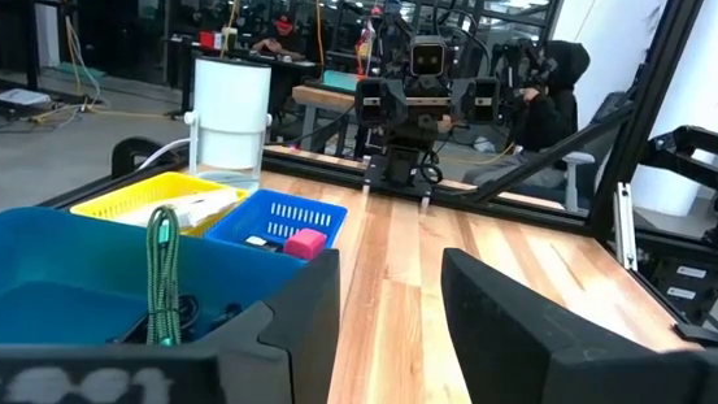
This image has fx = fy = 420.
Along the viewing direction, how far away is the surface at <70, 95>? 434.1 cm
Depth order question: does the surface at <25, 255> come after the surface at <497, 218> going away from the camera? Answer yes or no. no
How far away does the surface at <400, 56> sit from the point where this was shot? 59.3 cm
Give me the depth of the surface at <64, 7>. 432.4 cm
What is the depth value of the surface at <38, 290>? 35.7 cm
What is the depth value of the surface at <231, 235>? 43.1 cm
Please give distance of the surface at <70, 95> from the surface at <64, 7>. 93.2 cm
